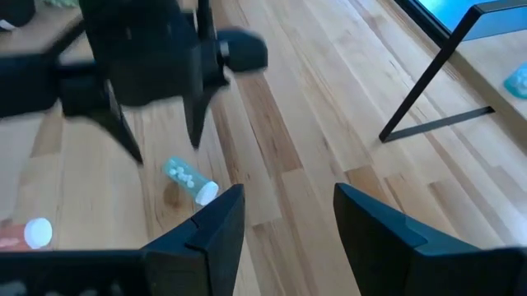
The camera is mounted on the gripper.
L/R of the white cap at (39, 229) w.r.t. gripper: Left
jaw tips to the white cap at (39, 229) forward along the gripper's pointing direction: 4 inches
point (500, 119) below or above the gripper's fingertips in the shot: Above
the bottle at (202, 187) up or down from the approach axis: Down
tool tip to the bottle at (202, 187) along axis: 6 inches
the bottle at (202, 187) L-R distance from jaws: 3 inches left
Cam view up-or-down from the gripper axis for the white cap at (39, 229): Down
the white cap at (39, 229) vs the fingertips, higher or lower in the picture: Lower
